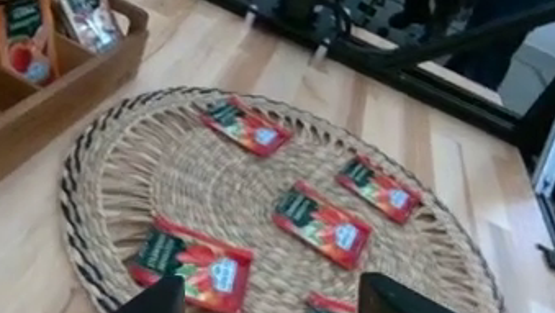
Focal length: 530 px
Input: For the surface at (174, 287) and the surface at (338, 169), whose distance to the camera is larger?
Output: The surface at (338, 169)
Input: the depth at the surface at (462, 90)?
Output: Approx. 32.1 inches
Input: Find the depth of the surface at (33, 181).
Output: Approx. 14.0 inches
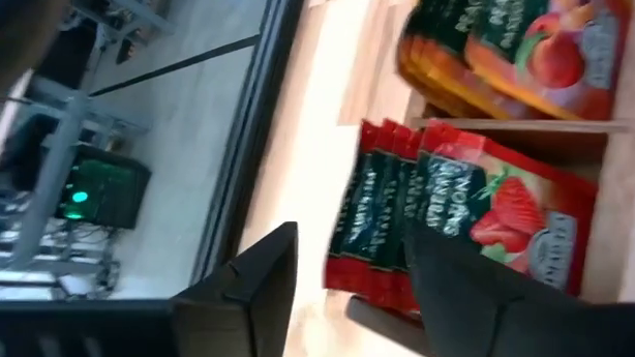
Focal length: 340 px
Input: For the surface at (532, 285) and the surface at (117, 283), whose distance to the camera is larger?
Output: The surface at (117, 283)
Input: the depth at the surface at (389, 30)?
Output: Approx. 9.1 inches
Input: Find the depth of the surface at (154, 24).
Output: Approx. 119.7 inches
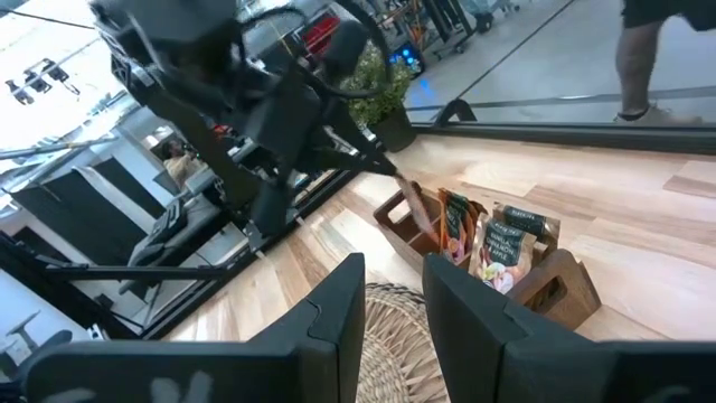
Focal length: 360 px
Input: For the surface at (335, 202) and the surface at (636, 247), whose distance to the camera is larger?
Output: The surface at (335, 202)
Input: the depth at the surface at (444, 197)?
Output: Approx. 14.4 inches
Input: Find the depth of the surface at (449, 341).
Output: Approx. 3.3 inches
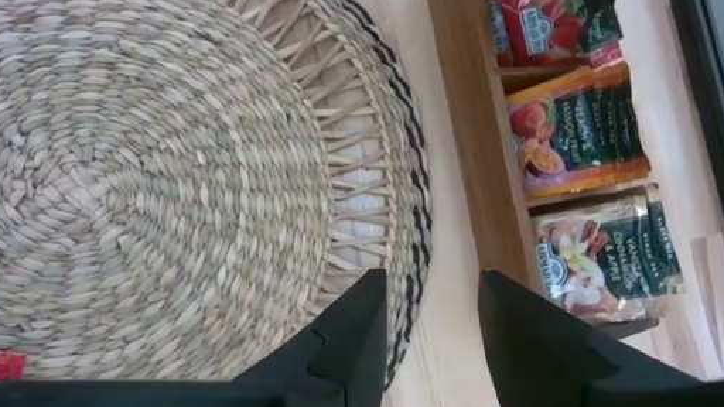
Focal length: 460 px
Input: For the surface at (475, 240) and the surface at (706, 201), whose distance to the camera is larger?
Output: The surface at (706, 201)
Input: the depth at the surface at (161, 240)?
Output: Approx. 9.1 inches
Input: Find the depth of the surface at (687, 173).
Output: Approx. 14.3 inches
